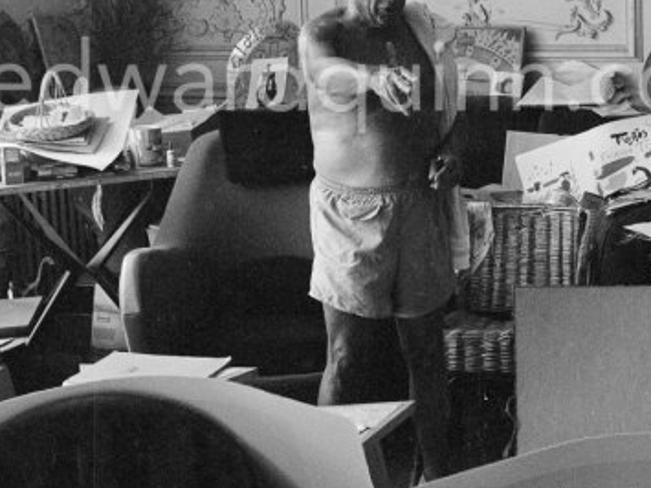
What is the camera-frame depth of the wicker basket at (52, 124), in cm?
445.3
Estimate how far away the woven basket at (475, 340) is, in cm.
415.6
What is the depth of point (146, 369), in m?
2.621
